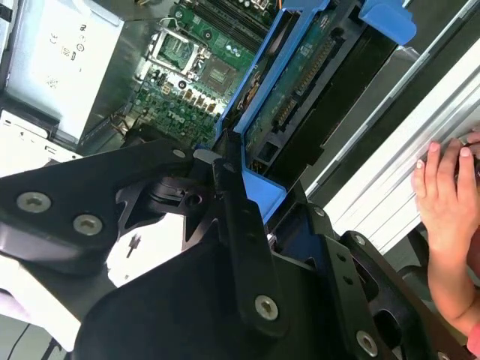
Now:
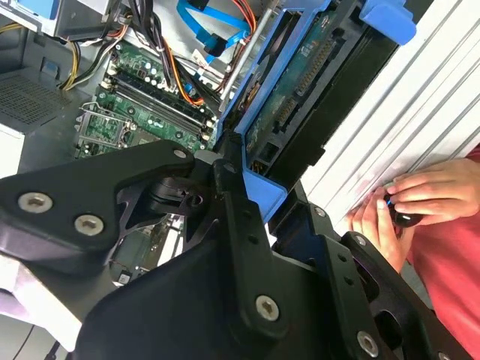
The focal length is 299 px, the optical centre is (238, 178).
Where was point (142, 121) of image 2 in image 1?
[217, 48]
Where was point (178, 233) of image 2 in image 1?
hidden
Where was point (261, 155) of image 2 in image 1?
moved
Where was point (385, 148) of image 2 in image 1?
[469, 93]
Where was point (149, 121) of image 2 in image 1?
[227, 47]
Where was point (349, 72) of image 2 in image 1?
moved
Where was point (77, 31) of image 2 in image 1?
out of view
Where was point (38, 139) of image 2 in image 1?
[126, 40]
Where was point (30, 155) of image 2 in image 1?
[116, 57]
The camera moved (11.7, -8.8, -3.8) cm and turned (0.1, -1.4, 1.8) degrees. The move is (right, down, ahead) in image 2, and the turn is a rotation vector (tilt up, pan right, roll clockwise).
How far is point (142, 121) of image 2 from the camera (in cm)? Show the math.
Same point in image 1: (217, 48)
Lens distortion: small
With the camera's turn undone = (217, 48) rotated by (-0.1, 1.4, -1.8) degrees = (220, 49)
Parallax in x = 220 - 142 = 78 px
Pixels from centre = 220 - 238 = -18 px
Depth = (focal length * move right - pixels from centre * move ahead) / parallax = (299 * 11.7 - (-18) * (-3.8)) / 78 = (3498.3 - 68.4) / 78 = 3429.9 / 78 = 44.0 cm
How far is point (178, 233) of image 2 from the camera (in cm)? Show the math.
Same point in image 1: hidden, so can't triangulate
Depth ≈ 52.5 cm
